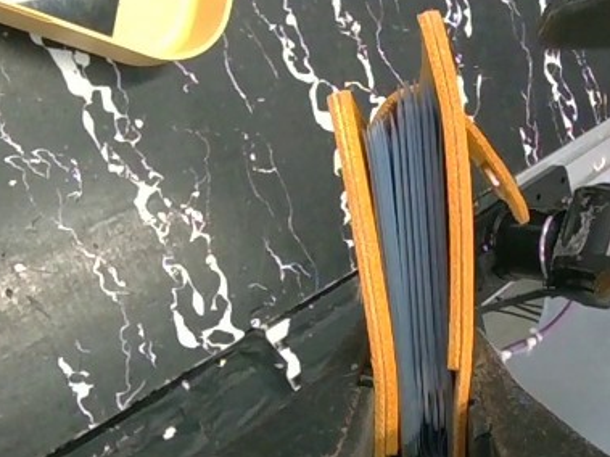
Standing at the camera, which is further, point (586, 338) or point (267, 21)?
point (586, 338)

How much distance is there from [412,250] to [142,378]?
1.135ft

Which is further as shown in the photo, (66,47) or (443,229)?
(66,47)

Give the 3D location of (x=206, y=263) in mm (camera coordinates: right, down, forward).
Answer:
(-57, 21, 440)

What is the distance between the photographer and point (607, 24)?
0.160 metres

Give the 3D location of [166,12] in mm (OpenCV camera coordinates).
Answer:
(-75, -121, 410)

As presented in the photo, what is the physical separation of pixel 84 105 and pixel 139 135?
0.032m

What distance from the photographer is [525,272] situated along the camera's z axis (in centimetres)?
54.4

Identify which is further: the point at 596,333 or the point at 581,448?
the point at 596,333

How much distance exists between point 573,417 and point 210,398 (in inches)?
16.34

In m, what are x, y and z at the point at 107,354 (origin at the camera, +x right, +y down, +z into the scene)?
(-0.107, 0.070, 0.410)

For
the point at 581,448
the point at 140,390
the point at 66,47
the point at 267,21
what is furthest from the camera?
the point at 267,21

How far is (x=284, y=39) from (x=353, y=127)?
14.46 inches

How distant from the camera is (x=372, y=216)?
0.106 m

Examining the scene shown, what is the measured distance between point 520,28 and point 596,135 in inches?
5.99

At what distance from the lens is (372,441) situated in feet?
0.290

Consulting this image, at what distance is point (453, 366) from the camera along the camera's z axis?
103mm

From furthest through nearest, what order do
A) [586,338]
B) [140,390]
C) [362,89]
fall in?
[586,338], [362,89], [140,390]

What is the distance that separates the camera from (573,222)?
0.488m

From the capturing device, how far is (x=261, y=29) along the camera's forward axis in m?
0.451

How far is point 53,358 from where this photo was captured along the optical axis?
1.293 ft

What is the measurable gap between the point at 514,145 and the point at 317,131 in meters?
0.211

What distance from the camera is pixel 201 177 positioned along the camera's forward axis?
43.4cm
